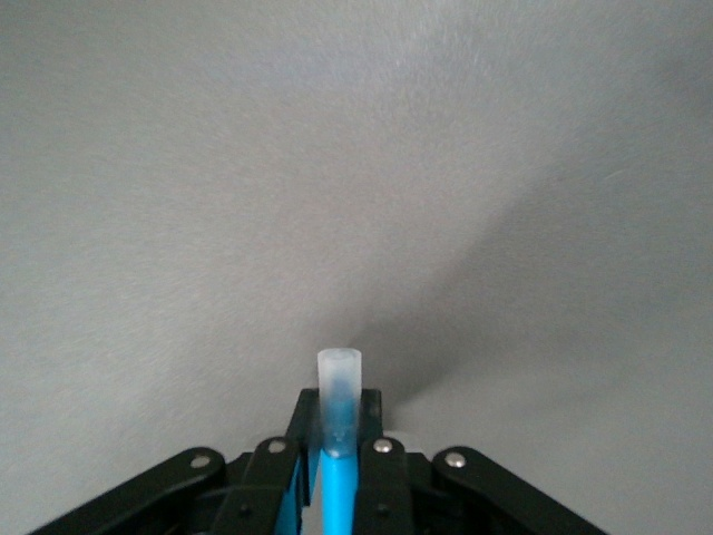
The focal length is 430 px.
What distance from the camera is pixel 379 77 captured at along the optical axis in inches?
6.13

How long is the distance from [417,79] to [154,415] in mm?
167

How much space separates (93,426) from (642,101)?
0.248m

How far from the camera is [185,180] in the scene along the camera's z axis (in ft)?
0.528

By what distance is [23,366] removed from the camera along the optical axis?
6.76 inches

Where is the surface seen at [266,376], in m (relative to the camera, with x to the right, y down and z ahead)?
(-0.037, 0.043, 0.172)

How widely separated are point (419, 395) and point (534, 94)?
122mm

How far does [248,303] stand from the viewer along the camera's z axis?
168mm

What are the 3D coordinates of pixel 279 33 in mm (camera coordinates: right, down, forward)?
(-29, -84, 153)

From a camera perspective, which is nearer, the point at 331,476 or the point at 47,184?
the point at 331,476

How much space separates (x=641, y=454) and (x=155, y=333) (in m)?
0.204

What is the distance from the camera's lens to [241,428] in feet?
0.576

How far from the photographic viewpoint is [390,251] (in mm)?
165

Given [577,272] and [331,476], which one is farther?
[577,272]

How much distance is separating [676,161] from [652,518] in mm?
148

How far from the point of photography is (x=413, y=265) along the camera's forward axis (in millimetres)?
166

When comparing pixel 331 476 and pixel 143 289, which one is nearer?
pixel 331 476

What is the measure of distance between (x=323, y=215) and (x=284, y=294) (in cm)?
3.4

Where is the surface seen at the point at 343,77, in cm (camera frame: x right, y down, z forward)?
(-0.6, -6.9, 15.6)

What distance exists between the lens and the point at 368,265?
6.53 inches

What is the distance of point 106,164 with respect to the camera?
0.160m
